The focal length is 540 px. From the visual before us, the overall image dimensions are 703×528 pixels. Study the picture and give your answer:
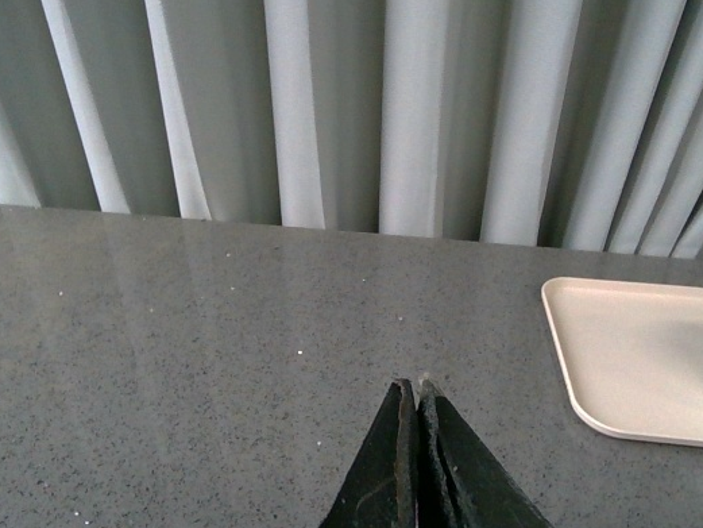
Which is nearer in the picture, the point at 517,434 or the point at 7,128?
the point at 517,434

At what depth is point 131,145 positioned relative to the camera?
688 millimetres

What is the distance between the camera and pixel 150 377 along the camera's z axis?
0.449m

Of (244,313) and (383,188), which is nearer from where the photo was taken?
(244,313)

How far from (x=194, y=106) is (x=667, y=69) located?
19.70 inches

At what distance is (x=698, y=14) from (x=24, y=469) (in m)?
0.676

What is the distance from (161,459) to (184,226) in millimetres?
384

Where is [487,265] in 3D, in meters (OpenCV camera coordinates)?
(0.157, 0.002, 0.618)

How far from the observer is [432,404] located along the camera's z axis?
0.292 ft

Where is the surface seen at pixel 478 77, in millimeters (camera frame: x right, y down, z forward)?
(140, -205, 596)

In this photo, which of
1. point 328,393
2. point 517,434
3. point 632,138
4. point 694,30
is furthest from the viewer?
point 632,138

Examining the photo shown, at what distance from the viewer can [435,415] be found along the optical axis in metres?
0.086

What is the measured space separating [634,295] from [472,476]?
0.569 metres

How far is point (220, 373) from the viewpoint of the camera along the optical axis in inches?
17.86

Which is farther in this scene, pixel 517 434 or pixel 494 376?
pixel 494 376

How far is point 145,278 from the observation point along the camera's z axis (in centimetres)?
58.9

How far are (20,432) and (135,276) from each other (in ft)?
0.741

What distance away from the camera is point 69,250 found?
0.644 m

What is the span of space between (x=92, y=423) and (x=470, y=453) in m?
0.401

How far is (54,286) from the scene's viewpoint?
22.56 inches

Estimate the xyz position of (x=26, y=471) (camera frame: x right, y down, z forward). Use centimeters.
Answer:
(-22.2, 14.2, 36.4)

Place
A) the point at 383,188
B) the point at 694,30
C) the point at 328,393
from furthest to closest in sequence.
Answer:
the point at 383,188, the point at 694,30, the point at 328,393

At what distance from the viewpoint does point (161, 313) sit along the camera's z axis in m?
0.530
